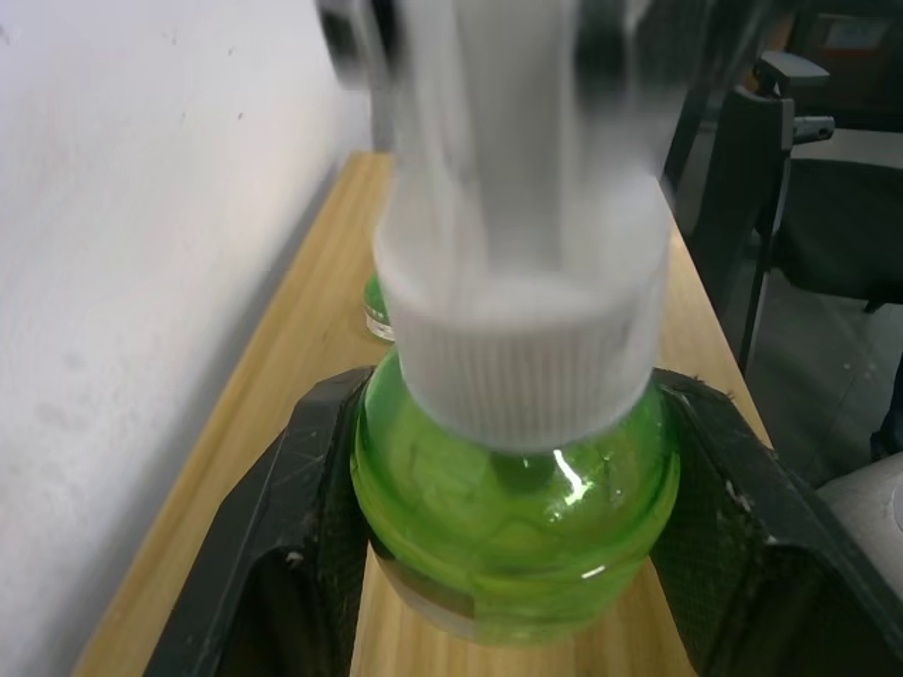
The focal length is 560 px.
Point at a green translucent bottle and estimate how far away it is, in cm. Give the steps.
Position in the image: (510, 549)
Opposite edges: (354, 484), (663, 528)
Span in pixels = sqrt((663 - 354)^2 + (528 - 484)^2) = 312 px
Real span: about 3.8 cm
Depth = focal length * real span / span in pixels = 560 * 3.8 / 312 = 6.8 cm
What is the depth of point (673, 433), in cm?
7.1
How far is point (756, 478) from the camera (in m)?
0.061
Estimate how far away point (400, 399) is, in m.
0.066
